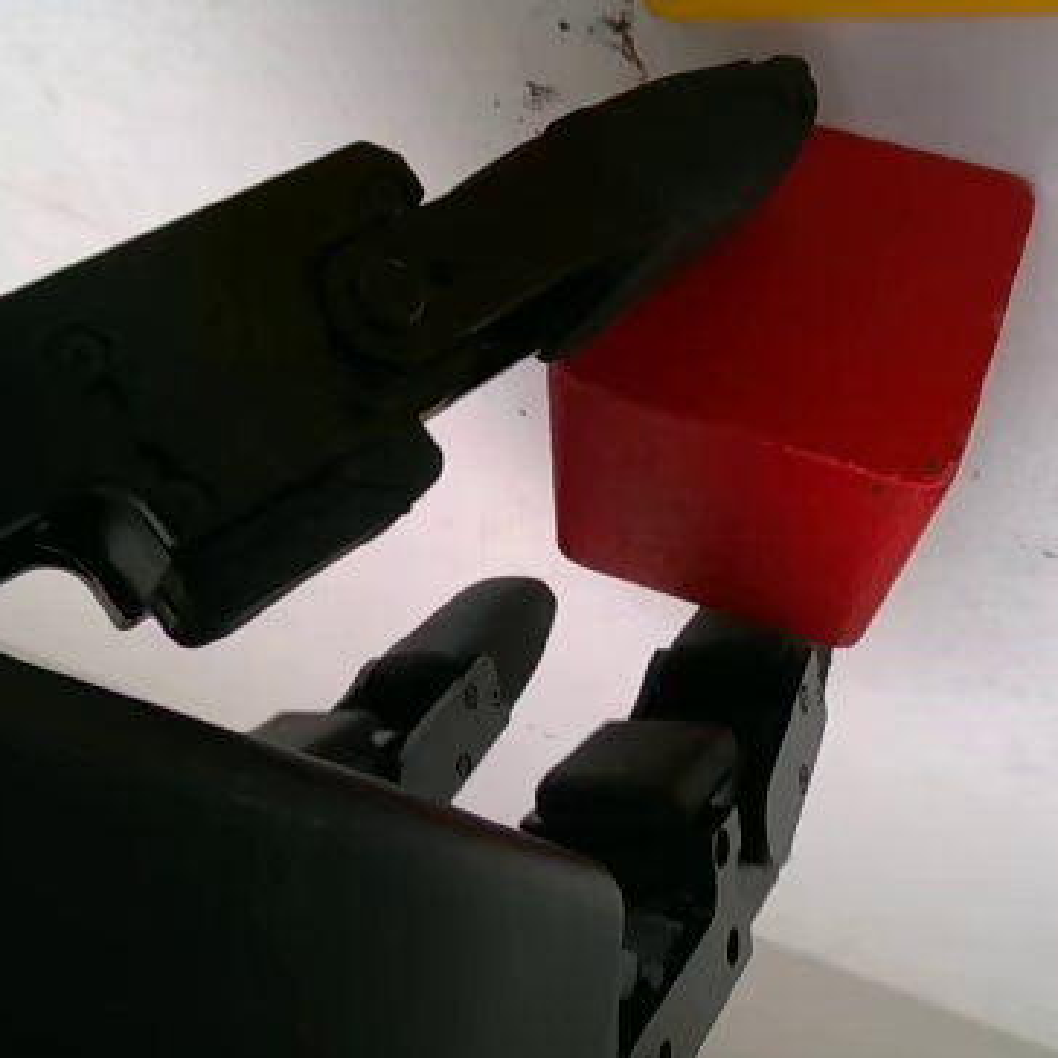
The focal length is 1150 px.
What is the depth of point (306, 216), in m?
0.089
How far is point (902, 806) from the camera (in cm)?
36.8
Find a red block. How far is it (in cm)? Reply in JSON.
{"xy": [803, 379], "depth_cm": 12.2}
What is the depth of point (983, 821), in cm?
35.4
